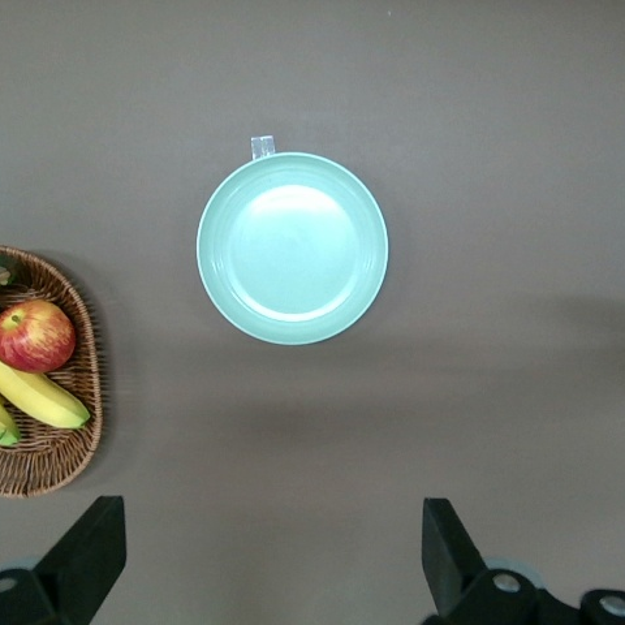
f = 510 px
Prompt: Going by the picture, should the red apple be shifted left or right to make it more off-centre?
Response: left

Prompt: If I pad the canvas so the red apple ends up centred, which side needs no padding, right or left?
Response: right

